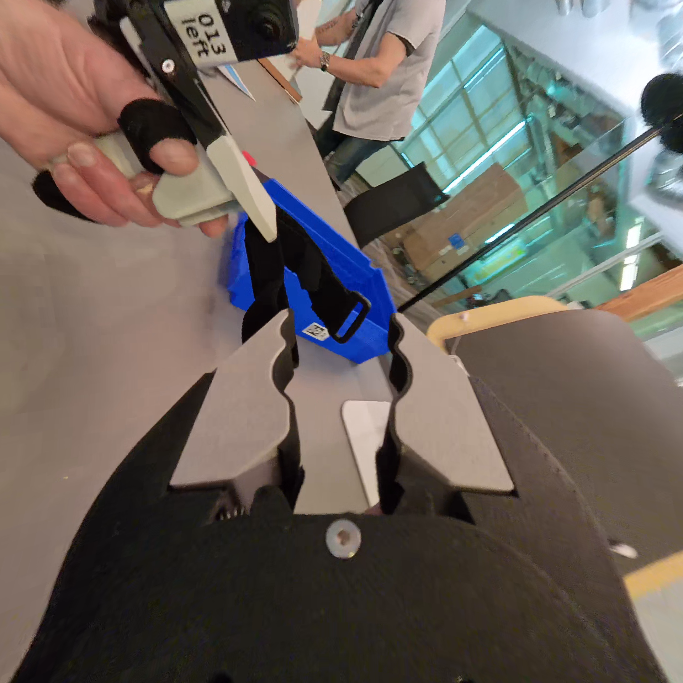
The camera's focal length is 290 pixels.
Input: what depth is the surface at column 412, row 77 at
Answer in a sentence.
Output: It's roughly 1.42 meters from the lens.
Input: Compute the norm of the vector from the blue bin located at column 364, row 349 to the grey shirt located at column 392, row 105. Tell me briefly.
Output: Straight line: 1.63 meters.
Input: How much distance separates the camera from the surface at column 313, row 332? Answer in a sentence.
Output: It's 0.45 meters away.
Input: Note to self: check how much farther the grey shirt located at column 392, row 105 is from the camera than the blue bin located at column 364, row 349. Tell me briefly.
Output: Around 1.01 meters, I think.
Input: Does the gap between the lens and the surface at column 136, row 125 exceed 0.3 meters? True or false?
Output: false
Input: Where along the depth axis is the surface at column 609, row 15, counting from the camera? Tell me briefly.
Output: About 2.62 meters from the camera.
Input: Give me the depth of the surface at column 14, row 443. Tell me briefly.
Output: 0.18 meters, roughly.
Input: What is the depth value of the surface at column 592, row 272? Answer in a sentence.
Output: It's roughly 3.37 meters from the lens.
